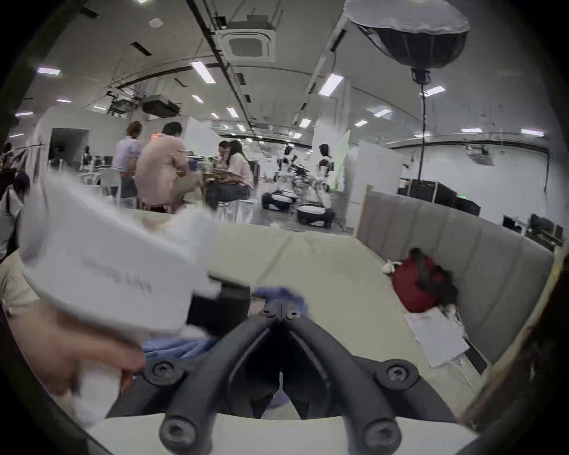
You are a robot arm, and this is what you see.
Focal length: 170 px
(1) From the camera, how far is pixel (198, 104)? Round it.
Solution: ~551 centimeters
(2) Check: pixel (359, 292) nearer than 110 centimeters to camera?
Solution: Yes
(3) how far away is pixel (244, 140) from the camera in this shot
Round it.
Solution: ~719 centimeters
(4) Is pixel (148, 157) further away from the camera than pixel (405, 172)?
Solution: No
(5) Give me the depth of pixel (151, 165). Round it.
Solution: ~108 centimeters
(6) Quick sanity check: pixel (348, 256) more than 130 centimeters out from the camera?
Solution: No
